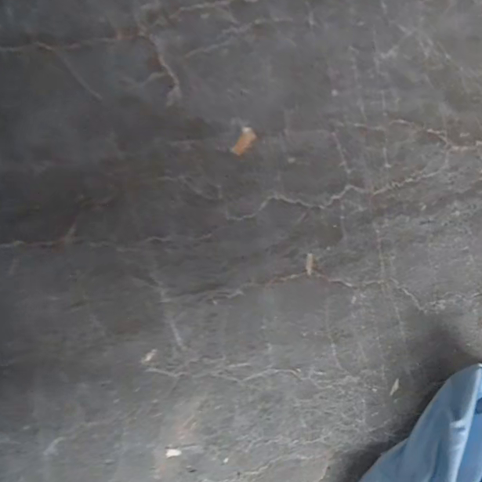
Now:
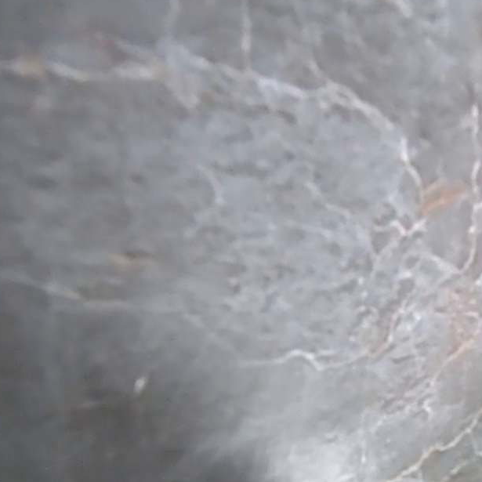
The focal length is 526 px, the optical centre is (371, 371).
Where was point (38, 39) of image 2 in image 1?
out of view
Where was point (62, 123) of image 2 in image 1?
out of view
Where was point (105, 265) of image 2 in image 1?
out of view
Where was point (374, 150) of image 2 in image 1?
out of view
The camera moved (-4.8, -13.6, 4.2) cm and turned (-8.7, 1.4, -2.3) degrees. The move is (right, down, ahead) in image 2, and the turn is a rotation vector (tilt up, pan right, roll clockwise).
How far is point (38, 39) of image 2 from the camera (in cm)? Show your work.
Match in image 1: out of view, so can't triangulate
Depth: about 4.8 cm
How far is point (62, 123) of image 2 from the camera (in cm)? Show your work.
Match in image 1: out of view, so can't triangulate
Depth: about 5.0 cm
